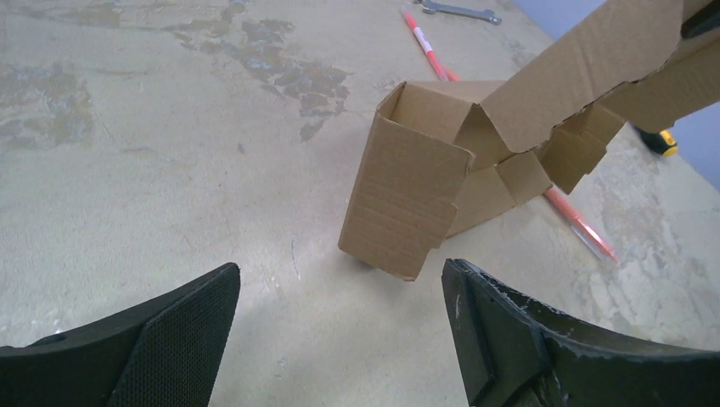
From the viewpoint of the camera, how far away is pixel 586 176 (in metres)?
0.439

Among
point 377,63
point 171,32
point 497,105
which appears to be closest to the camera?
point 497,105

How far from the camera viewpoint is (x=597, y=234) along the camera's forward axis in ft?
1.234

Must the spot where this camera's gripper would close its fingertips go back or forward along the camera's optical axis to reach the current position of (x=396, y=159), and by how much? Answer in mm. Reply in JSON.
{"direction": "forward", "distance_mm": 29}

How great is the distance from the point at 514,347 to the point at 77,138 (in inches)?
11.28

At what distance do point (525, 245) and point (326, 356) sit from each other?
0.700ft

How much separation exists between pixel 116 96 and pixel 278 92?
0.410ft

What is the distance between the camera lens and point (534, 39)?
631 millimetres

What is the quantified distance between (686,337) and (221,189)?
17.26 inches

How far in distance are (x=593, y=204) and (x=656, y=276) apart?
9.6 cm

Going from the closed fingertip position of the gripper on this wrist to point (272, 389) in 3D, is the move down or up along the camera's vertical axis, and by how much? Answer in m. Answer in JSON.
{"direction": "down", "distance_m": 0.077}

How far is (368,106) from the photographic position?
1.205 feet

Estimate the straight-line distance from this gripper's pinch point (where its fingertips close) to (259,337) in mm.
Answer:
100

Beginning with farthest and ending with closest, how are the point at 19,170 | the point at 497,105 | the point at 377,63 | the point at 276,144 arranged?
the point at 377,63
the point at 276,144
the point at 19,170
the point at 497,105

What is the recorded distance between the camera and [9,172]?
8.45 inches

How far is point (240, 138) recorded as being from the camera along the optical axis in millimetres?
288

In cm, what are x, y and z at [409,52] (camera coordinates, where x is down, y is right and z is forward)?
(-19.1, 5.5, 45.2)

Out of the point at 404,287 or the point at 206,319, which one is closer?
the point at 206,319

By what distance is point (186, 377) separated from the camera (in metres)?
0.099

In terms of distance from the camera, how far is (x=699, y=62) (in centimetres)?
21.6

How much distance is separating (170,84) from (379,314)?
0.245 metres

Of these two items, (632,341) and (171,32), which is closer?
(632,341)

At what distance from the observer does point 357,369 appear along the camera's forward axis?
0.223 meters

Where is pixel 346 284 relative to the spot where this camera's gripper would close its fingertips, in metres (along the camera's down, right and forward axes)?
(0.029, -0.005, 0.103)

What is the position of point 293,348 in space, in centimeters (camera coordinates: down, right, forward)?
(8.5, -4.3, 21.6)

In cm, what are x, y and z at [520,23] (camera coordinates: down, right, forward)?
(-32.9, 27.8, 64.9)

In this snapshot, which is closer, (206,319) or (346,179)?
(206,319)
